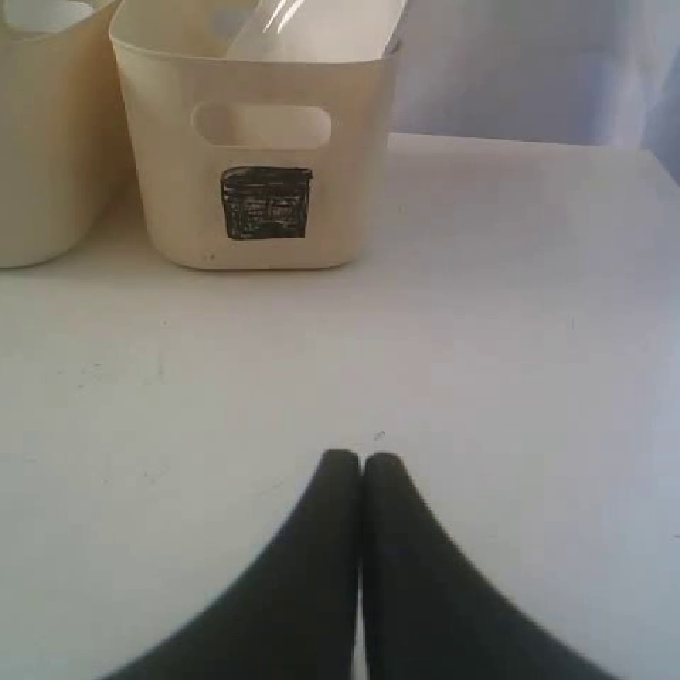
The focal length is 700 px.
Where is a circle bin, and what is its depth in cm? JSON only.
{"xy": [238, 197], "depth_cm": 45.0}
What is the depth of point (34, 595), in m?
0.280
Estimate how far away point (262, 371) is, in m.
0.397
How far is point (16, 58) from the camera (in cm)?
39.9
